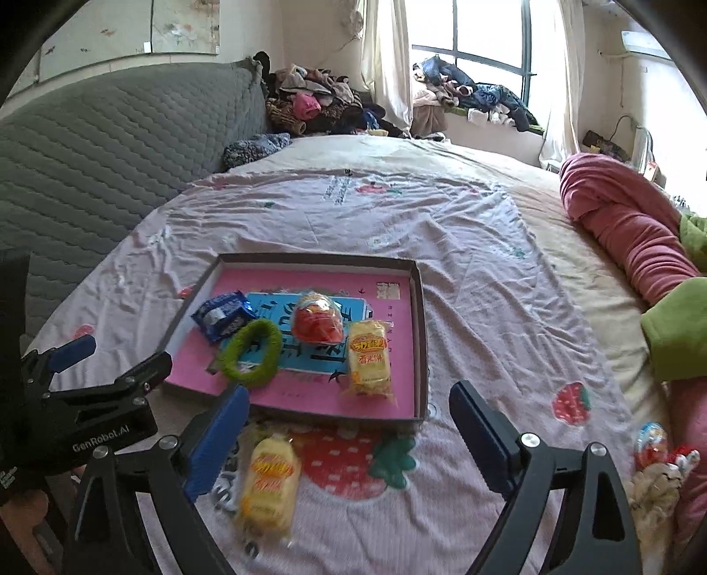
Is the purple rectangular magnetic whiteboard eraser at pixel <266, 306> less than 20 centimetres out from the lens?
no purple rectangular magnetic whiteboard eraser visible
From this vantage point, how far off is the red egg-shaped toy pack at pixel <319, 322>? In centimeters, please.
roughly 26.7 centimetres
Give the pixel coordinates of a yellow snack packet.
<369, 361>
